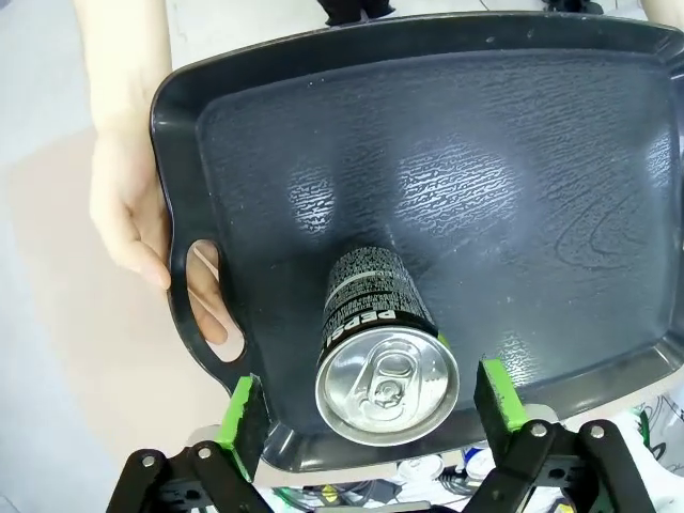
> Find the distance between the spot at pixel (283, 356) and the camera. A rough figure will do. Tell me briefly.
Roughly 27 cm from the viewpoint.
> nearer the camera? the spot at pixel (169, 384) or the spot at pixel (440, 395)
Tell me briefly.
Looks like the spot at pixel (440, 395).
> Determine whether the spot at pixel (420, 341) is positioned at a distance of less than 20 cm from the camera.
Yes.
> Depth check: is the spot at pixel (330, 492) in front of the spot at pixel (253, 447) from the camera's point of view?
No.
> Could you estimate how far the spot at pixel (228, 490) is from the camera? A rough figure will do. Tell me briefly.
That's 9 cm.
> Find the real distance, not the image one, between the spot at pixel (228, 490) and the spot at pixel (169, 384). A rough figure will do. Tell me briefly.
Close to 48 cm.
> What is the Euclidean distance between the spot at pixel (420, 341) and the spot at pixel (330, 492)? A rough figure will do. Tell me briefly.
About 73 cm.
